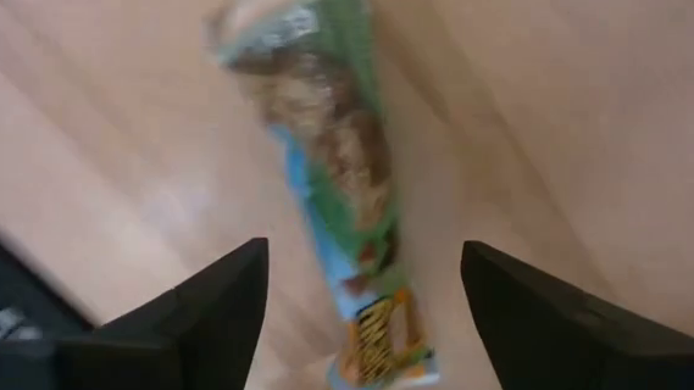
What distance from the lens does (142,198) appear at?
0.509ft

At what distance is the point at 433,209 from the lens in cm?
12.8

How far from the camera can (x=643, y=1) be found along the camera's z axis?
0.296 ft

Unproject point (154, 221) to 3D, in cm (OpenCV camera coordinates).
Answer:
(-8.0, 1.1, 16.0)

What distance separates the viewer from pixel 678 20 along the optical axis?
9.1cm

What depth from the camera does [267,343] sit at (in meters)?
0.179

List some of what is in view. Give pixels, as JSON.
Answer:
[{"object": "green-wrapped bar", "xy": [336, 188]}]

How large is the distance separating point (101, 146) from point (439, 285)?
0.137 meters

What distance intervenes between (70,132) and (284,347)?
12.6 centimetres

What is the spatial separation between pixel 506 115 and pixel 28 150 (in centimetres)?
18.3

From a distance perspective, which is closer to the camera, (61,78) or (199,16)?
(199,16)

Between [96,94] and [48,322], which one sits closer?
[96,94]

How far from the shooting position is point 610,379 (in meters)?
0.060

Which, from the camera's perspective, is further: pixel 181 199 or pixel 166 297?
pixel 181 199

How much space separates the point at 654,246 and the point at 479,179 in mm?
52

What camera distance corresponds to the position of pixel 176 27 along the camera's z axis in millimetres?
119

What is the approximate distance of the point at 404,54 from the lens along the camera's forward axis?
107 mm

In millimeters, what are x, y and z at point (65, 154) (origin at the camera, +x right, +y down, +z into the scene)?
(-114, -16, 153)
